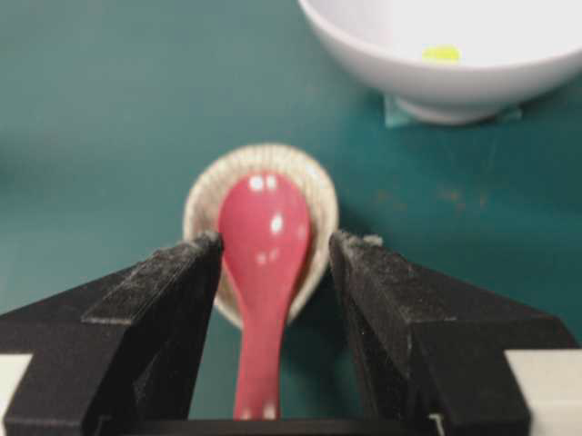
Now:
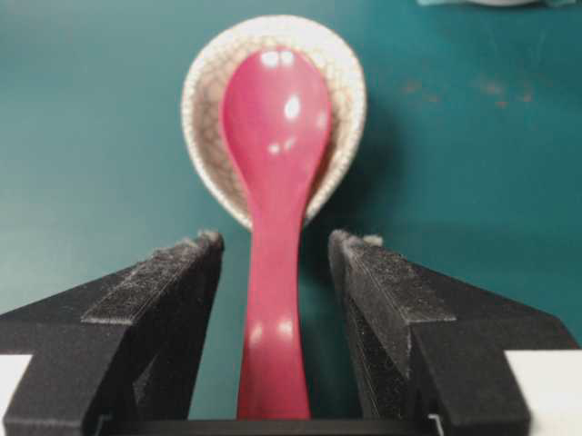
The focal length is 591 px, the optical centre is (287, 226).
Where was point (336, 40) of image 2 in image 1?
[313, 163]
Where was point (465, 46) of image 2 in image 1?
[425, 160]
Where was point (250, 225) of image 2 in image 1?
[241, 324]
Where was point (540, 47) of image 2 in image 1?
[490, 158]
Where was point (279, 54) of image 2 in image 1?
[265, 178]
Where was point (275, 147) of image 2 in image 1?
[263, 257]
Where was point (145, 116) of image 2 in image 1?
[153, 234]
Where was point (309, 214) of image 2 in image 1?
[291, 314]
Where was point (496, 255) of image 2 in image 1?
hidden
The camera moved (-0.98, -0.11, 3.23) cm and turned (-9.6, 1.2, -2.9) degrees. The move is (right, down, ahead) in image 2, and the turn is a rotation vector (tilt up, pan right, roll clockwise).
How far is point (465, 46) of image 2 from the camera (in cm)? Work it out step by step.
In image 1: (425, 160)
Lens distortion: small
Corrected for the turn = (425, 160) rotated by (9.6, -1.2, 2.9) degrees = (422, 65)
Disparity in x = 422 − 465 = -43 px
Pixels from centre = 422 − 287 = 135 px
Depth = (focal length × move right − pixels from centre × move ahead) ÷ disparity = (591 × (-0.98) − 135 × 3.23) ÷ (-43) = (-579.18 − 436.05) ÷ (-43) = -1015.23 ÷ (-43) = 23.6 cm
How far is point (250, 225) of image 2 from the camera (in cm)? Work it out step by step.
In image 1: (241, 324)
Lens distortion: small
Corrected for the turn = (241, 324) rotated by (9.6, -1.2, 2.9) degrees = (227, 221)
Disparity in x = 227 − 250 = -23 px
Pixels from centre = 227 − 287 = -60 px
Depth = (focal length × move right − pixels from centre × move ahead) ÷ disparity = (591 × (-0.98) − (-60) × 3.23) ÷ (-23) = (-579.18 − (-193.8)) ÷ (-23) = -385.38 ÷ (-23) = 16.8 cm
